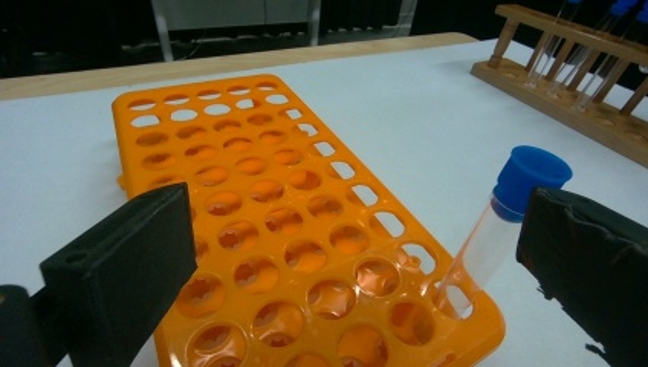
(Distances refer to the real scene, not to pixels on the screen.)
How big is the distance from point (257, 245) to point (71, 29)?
1.77 meters

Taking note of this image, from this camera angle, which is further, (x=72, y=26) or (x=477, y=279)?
(x=72, y=26)

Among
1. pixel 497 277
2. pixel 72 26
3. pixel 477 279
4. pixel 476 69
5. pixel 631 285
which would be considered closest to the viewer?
pixel 631 285

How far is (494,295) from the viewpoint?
0.20m

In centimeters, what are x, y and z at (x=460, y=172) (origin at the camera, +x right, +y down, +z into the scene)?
(11.6, -1.0, 28.2)

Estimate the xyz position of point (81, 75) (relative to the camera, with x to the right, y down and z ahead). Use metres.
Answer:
(-0.283, -0.127, 0.385)

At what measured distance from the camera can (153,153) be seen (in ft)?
0.61

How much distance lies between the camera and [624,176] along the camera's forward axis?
0.30m

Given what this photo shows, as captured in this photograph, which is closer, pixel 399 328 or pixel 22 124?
pixel 399 328

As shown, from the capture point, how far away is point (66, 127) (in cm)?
27.6

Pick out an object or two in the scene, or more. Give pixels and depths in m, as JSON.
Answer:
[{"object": "orange rack", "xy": [260, 199], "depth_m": 0.172}]

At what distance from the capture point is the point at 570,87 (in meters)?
0.40

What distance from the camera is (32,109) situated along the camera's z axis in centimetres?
29.0

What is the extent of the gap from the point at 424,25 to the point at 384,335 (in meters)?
1.56

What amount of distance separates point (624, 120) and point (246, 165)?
0.40 m

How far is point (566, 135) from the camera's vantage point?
34.7cm

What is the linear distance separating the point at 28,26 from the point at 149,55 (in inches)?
19.44

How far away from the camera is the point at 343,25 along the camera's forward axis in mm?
2343
